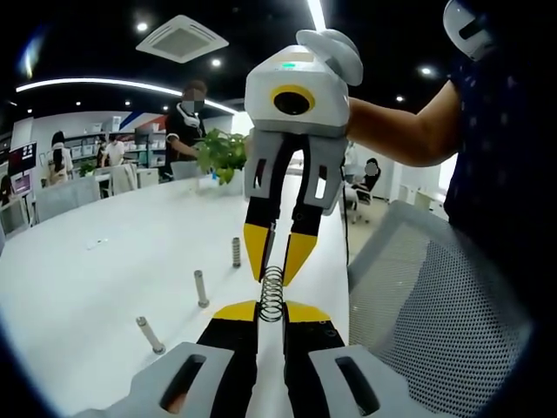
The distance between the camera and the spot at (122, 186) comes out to 76.3in.
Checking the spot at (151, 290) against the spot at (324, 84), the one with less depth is the spot at (324, 84).
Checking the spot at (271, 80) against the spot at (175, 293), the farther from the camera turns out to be the spot at (175, 293).
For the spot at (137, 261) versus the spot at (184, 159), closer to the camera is the spot at (137, 261).
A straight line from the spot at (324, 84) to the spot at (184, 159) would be 58.3in long.
